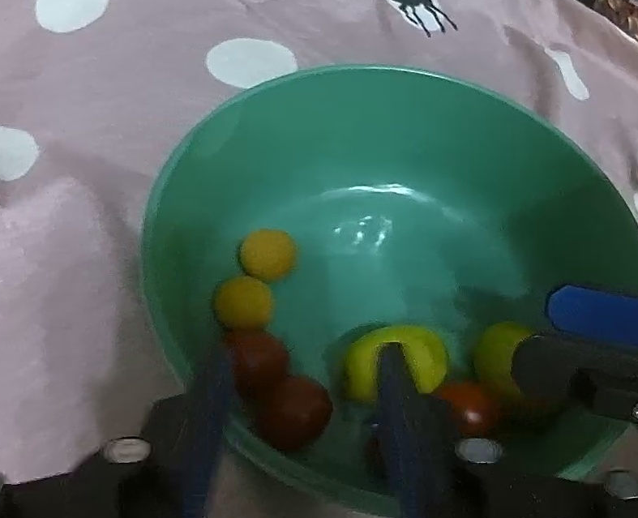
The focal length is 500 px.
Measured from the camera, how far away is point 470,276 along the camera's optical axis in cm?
25.9

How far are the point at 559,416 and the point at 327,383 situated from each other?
0.337ft

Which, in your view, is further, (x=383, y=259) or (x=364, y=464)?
(x=383, y=259)

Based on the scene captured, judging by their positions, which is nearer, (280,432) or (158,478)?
(158,478)

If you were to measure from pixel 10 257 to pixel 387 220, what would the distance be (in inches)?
7.86

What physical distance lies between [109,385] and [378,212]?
0.164m

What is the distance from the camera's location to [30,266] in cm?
21.5

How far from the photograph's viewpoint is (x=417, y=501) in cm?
7.3

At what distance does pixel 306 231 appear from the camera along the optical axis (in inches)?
10.18

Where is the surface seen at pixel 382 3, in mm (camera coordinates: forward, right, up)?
(422, 61, 238)

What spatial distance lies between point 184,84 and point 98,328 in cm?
20.4

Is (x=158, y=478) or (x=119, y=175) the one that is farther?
(x=119, y=175)

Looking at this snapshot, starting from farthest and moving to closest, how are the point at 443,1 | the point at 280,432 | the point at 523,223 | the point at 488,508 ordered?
the point at 443,1, the point at 523,223, the point at 280,432, the point at 488,508

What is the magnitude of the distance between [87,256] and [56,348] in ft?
0.146

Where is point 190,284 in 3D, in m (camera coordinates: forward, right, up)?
(0.204, -0.053, -0.011)

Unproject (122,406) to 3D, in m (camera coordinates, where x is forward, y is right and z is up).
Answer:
(0.180, -0.077, -0.059)

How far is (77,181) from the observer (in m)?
0.233

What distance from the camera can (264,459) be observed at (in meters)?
0.126

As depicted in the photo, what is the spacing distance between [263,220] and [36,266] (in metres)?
0.117

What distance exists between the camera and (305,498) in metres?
0.171

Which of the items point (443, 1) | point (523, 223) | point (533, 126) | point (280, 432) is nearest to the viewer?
point (280, 432)

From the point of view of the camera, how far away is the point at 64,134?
28.8cm

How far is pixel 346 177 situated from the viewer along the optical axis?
0.267 m
